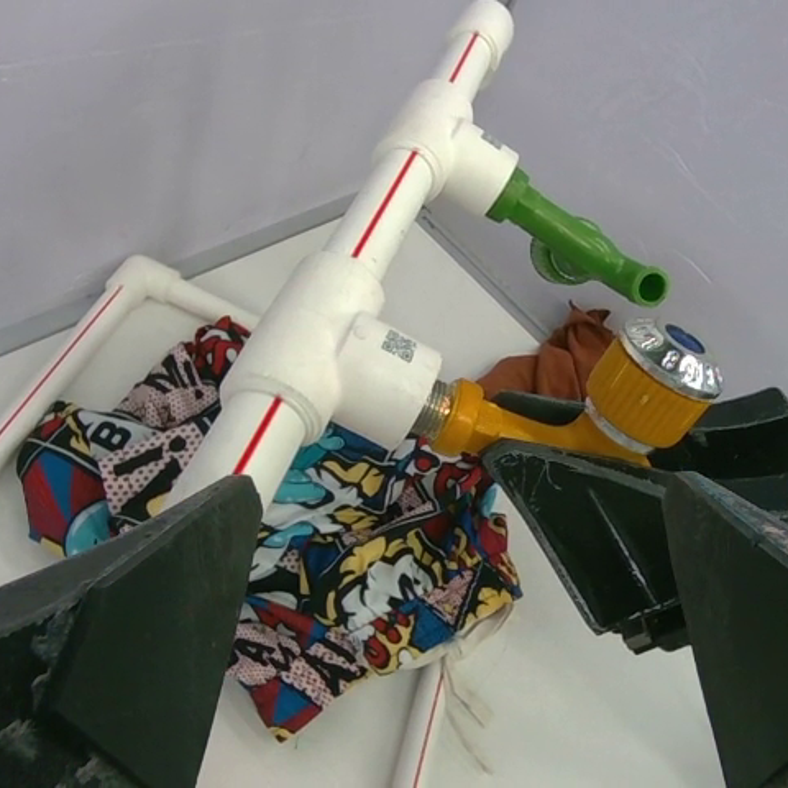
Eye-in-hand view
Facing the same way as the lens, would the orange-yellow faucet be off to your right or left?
right
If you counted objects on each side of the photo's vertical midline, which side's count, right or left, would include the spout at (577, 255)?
right
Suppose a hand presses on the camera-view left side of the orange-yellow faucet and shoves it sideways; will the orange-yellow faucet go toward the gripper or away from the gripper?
away from the gripper
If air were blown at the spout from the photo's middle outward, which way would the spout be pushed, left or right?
right
